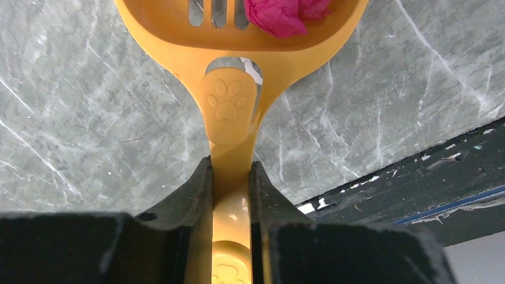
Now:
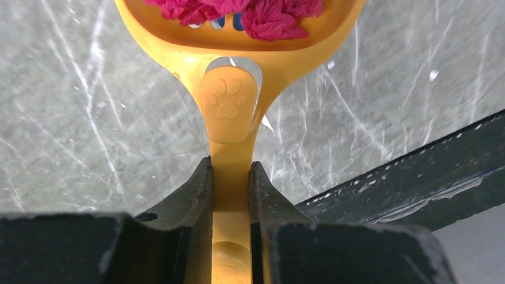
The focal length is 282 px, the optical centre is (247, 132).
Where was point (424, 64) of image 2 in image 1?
out of view
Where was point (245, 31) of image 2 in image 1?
moved
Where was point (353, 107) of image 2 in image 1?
[428, 29]
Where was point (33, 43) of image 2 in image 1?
out of view
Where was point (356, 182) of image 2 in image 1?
[426, 157]
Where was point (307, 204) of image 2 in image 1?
[342, 191]
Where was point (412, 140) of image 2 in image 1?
out of view
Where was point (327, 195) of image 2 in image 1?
[374, 178]
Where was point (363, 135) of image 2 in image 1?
[445, 81]
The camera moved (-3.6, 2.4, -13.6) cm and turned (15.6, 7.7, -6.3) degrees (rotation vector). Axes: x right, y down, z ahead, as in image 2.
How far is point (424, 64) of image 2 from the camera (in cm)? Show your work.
Same point in image 1: out of view, so can't triangulate
Depth by eye ≈ 28.1 cm
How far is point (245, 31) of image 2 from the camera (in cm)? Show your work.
Same point in image 1: it moved, so can't triangulate
Depth by eye ≈ 11.9 cm
